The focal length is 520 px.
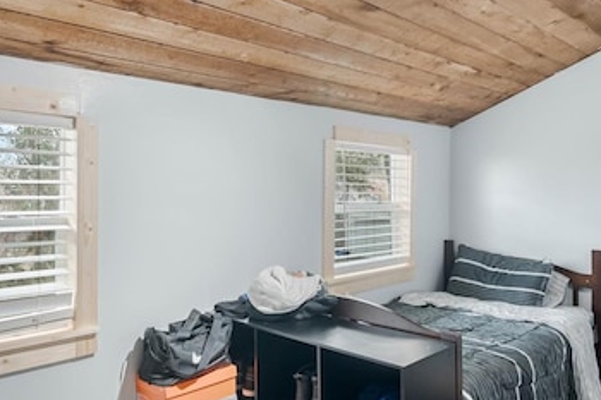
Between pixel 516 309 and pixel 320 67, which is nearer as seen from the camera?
pixel 320 67

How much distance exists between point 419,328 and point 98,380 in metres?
1.42

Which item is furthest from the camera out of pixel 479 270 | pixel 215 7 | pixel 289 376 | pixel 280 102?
pixel 479 270

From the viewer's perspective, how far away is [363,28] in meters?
2.53

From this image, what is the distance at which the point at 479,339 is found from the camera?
2985mm

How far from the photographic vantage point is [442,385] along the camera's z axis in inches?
82.1

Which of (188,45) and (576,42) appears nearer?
(188,45)

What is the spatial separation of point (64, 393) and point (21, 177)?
36.6 inches

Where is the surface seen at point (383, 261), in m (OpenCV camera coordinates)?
(0.60, 0.45, 3.89)

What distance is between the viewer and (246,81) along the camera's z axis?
2698 millimetres

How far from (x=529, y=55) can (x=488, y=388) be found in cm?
220

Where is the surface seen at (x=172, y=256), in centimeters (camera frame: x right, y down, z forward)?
(-64, 28, 251)

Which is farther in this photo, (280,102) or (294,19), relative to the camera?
(280,102)

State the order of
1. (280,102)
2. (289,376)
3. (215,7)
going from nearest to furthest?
(215,7) < (289,376) < (280,102)

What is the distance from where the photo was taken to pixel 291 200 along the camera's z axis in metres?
3.13

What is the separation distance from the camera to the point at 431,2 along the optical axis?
250 centimetres

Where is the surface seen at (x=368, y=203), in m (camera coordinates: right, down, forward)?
(0.47, 0.02, 3.77)

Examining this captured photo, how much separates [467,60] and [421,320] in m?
1.65

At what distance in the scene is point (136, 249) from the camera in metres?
2.36

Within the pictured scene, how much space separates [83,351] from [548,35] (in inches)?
125

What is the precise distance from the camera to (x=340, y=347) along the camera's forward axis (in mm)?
2123

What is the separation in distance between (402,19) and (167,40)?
1159 mm

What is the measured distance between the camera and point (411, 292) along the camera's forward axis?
13.4 feet
